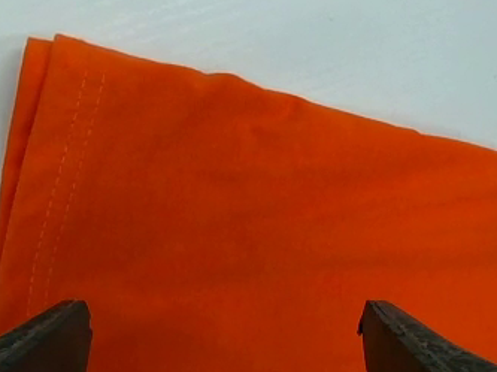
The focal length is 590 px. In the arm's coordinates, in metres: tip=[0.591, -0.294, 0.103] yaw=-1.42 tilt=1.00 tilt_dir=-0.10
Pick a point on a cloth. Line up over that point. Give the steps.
Cloth: pixel (224, 218)
Spot straight below the gripper: (162, 301)
Error right in the image ≈ 0.024 m
Error up in the image ≈ 0.031 m
Image right, in the arm's axes = (cos(yaw), sin(yaw)) = (cos(-1.42), sin(-1.42)) = (0.150, -0.989)
Image up, in the arm's axes = (-sin(yaw), cos(yaw)) = (0.989, 0.150)
Move = error right · image right + error up · image up = 0.024 · (0.150, -0.989) + 0.031 · (0.989, 0.150) = (0.034, -0.019) m
New position = tip + move = (0.591, -0.294) + (0.034, -0.019) = (0.625, -0.313) m
Distance to move = √(0.034² + (-0.019)²) = 0.039 m
Lined up before moving (within 0.02 m)? 0.039 ≥ 0.02, so no
